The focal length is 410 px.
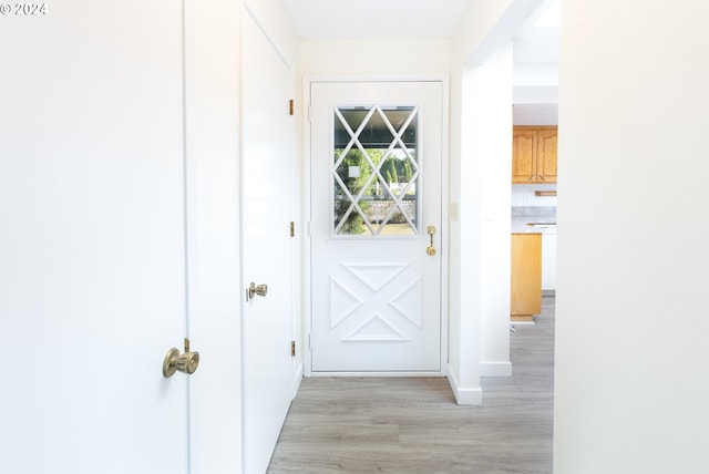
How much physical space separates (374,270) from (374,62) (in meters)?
1.50

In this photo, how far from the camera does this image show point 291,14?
8.36ft

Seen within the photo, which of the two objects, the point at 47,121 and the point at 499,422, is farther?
the point at 499,422

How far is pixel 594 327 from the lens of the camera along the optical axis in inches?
44.8

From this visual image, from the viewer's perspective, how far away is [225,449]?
56.6 inches

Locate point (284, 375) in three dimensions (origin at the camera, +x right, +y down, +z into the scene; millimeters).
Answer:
(-416, 822, 2451)

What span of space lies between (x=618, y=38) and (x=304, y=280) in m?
2.40

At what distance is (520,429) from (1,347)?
8.23 feet

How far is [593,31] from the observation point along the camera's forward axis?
3.67ft

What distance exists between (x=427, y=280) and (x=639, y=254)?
2118 mm

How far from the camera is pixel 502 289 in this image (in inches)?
125

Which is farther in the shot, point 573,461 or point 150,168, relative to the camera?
point 573,461

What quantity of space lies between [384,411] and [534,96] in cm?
322

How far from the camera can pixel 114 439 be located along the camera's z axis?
0.79m

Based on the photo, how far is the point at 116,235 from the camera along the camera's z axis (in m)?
0.79

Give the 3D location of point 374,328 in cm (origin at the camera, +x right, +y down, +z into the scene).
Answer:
(15, 68, 308)

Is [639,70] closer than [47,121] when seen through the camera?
No

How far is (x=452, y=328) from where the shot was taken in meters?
2.94

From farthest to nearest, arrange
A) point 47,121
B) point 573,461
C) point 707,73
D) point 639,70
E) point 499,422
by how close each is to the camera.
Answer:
1. point 499,422
2. point 573,461
3. point 639,70
4. point 707,73
5. point 47,121

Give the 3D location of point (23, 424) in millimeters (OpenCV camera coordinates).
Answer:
(-467, 265, 585)

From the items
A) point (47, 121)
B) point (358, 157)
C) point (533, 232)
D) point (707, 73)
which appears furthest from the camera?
point (533, 232)

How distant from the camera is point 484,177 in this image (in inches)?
121

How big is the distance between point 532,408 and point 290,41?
2.80m
